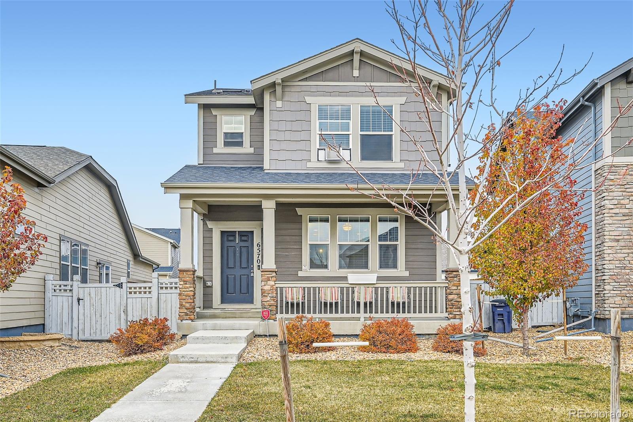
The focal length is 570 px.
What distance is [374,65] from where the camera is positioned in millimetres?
14211

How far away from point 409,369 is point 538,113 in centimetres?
559

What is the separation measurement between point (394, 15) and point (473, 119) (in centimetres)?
119

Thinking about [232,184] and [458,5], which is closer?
[458,5]

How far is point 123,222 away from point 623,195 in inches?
654

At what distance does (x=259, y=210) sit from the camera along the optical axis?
1440cm

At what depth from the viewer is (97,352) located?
37.5ft

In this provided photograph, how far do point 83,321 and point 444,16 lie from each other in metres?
11.3

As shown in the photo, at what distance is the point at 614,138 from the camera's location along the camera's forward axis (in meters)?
13.2

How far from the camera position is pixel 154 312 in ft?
42.8

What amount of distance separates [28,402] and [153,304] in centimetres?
597

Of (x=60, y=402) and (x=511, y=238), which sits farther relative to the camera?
(x=511, y=238)

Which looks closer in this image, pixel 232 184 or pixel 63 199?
pixel 232 184

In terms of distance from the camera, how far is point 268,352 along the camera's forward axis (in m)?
10.4

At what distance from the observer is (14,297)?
12.0 meters

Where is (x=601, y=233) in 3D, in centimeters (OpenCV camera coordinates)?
(677, 53, 1359)

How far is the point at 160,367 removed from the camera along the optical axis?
363 inches

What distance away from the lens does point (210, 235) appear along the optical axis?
47.1 feet

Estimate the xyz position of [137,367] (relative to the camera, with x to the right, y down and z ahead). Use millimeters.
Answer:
(-2895, 2532, 9219)

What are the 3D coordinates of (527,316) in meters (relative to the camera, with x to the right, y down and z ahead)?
(3.92, 1.95, 10.62)

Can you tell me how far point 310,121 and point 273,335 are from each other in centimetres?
521

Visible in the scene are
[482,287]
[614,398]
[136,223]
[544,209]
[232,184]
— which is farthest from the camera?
[136,223]

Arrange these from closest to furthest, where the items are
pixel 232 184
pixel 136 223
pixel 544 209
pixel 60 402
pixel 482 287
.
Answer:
pixel 60 402, pixel 544 209, pixel 232 184, pixel 482 287, pixel 136 223
